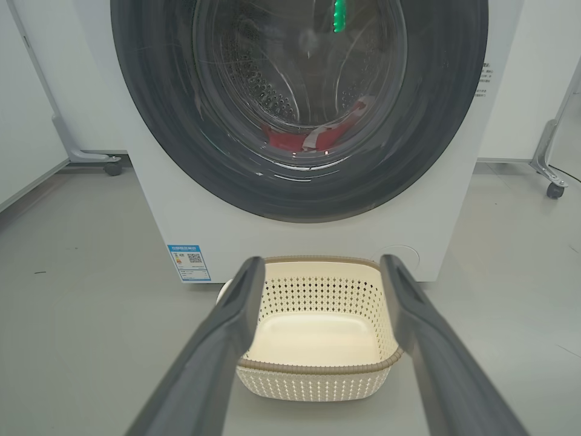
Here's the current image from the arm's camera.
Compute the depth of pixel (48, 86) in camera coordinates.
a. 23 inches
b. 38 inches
b.
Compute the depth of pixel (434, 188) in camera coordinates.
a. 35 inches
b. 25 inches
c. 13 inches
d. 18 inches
d.
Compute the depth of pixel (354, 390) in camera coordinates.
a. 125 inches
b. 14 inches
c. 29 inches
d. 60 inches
b.
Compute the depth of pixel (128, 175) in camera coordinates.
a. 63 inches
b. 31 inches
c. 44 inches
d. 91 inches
c.
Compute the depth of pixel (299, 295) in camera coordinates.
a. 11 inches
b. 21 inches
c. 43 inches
b.
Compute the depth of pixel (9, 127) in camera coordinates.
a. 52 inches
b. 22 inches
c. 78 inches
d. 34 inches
d.
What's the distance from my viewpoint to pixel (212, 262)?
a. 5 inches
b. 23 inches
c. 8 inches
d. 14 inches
b.
